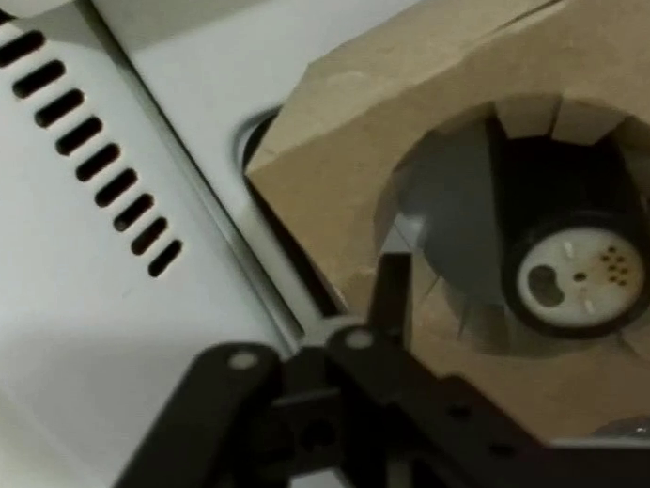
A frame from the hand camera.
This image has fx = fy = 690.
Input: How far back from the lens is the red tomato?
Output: not in the image
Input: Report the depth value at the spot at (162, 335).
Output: 26.9 centimeters
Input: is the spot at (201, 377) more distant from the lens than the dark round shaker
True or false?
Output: false
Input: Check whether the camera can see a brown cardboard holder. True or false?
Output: true
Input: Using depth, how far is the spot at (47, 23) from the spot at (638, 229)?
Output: 19.9 centimeters
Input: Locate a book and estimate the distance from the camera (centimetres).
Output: book not found
